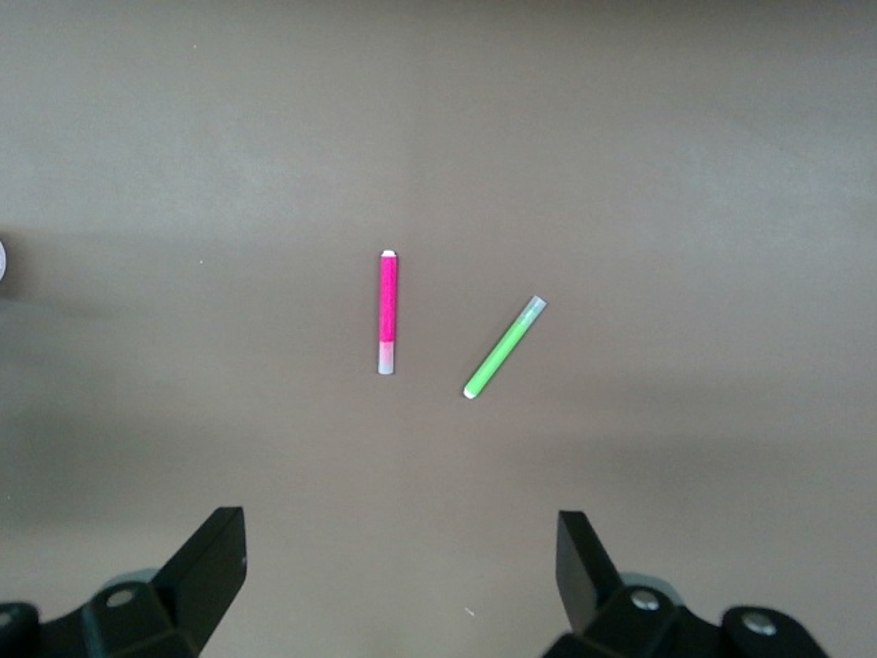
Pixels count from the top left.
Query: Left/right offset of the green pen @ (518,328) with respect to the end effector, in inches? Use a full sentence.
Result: The arm's lateral step to align the jaws with the green pen @ (518,328) is 3.8 in right.
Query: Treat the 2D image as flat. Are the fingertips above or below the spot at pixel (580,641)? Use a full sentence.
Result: In the 2D image, the fingertips are above the spot at pixel (580,641).
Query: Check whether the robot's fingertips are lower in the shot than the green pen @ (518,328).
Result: Yes.
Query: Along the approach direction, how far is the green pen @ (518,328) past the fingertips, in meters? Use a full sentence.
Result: The approach depth from the fingertips to the green pen @ (518,328) is about 0.412 m.
